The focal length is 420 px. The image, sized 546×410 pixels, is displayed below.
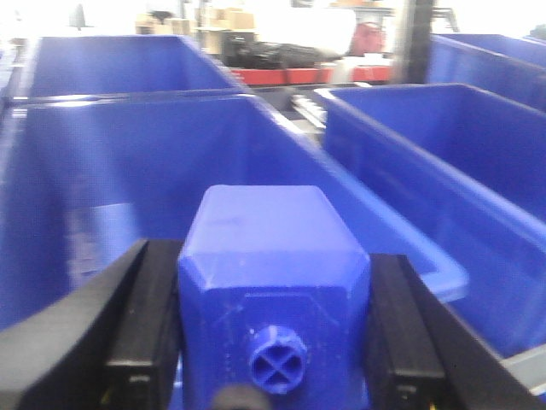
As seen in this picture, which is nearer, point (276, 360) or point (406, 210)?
point (276, 360)

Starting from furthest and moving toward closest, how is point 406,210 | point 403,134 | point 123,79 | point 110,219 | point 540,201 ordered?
point 123,79 > point 403,134 > point 540,201 > point 110,219 > point 406,210

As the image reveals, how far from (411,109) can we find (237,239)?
0.807m

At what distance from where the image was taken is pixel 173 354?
9.0 centimetres

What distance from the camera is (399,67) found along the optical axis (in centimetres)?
127.4

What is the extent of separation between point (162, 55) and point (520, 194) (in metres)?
0.847

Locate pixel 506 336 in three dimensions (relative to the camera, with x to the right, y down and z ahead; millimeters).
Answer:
(269, 166, 468)

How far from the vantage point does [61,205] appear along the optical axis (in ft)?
2.096

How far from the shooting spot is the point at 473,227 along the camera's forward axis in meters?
0.474

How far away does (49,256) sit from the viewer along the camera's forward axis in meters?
0.507

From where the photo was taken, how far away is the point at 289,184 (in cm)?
57.9

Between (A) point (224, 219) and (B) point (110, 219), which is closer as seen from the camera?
(A) point (224, 219)

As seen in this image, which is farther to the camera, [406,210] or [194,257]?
[406,210]

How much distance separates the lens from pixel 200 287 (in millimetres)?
89

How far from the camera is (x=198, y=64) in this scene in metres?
0.941

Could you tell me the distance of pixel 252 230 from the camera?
111 mm

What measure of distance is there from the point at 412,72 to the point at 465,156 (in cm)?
52.0

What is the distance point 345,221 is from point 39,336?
0.406 meters

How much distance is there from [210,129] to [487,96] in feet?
1.698

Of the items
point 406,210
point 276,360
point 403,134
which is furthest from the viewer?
point 403,134

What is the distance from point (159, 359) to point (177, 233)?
56.7 centimetres

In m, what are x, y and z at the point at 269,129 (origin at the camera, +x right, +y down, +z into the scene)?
(0.009, -0.086, 0.625)

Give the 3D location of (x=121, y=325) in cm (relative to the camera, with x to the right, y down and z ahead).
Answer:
(-2.9, 2.8, 8.5)
